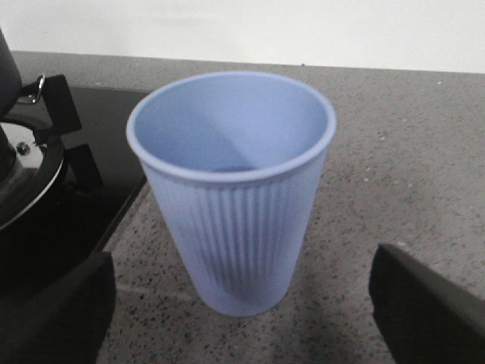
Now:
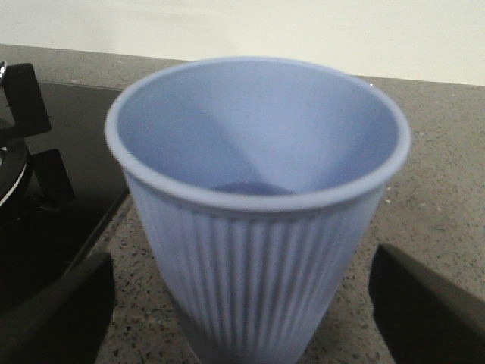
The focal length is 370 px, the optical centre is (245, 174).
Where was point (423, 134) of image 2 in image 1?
[405, 120]
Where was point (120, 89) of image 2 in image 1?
[137, 91]
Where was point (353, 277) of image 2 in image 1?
[329, 241]
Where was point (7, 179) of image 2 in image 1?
[50, 170]
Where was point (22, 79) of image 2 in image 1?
[57, 87]
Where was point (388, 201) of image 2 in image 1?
[366, 180]
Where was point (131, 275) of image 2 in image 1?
[151, 242]
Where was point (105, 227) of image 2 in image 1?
[130, 207]
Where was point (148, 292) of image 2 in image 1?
[165, 254]
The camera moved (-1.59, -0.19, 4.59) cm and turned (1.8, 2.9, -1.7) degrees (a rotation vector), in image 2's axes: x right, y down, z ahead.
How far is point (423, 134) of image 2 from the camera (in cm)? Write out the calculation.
Same point in image 1: (405, 120)
Lens distortion: small
Corrected for the turn = (405, 120) rotated by (-1.8, -2.9, 1.7) degrees = (384, 137)
Parallax in x = 384 - 423 = -39 px
Pixels from centre = 384 - 245 = 139 px
Depth = (focal length · move right - pixels from centre · move ahead) / parallax = (370 · (-1.59) - 139 · 4.59) / (-39) = (-588.3 - 638.01) / (-39) = -1226.31 / (-39) = 31.4 cm
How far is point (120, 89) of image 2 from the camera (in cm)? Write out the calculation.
Same point in image 1: (137, 91)
Lens distortion: small
Corrected for the turn = (137, 91) rotated by (-1.8, -2.9, 1.7) degrees = (120, 98)
Parallax in y = 98 - 89 = 9 px, too small to triangulate
Depth by eye ≈ 36.5 cm
